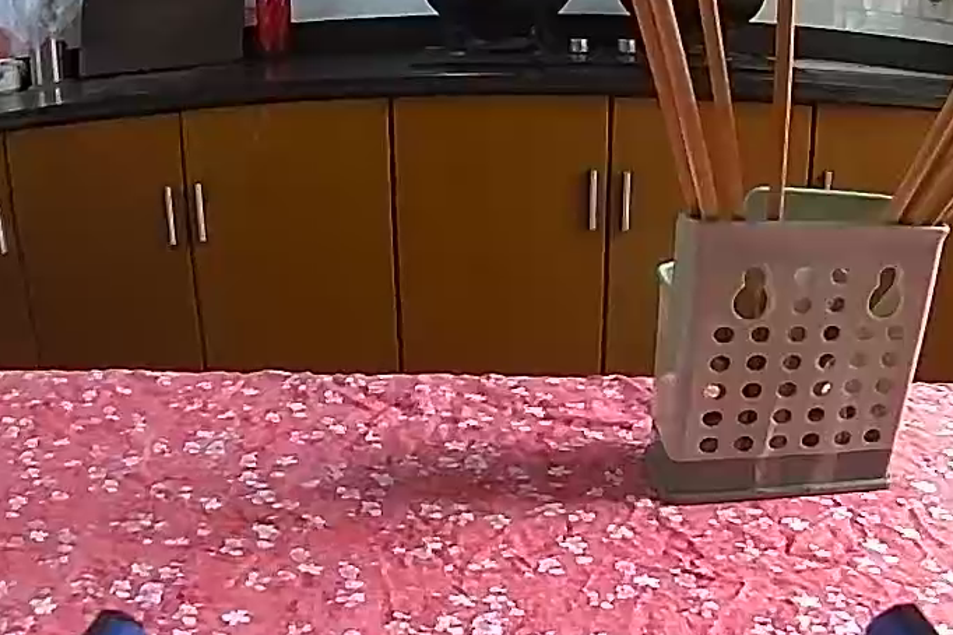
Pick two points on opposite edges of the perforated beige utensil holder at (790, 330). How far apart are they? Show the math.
Actual size ≈ 15.6 cm
Edge pixels: (785, 493), (808, 191)
Apparent size = √((808 − 785)² + (493 − 191)²) = 303 px
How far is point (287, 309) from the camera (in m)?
1.563
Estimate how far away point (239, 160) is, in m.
1.443
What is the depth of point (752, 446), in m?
0.412
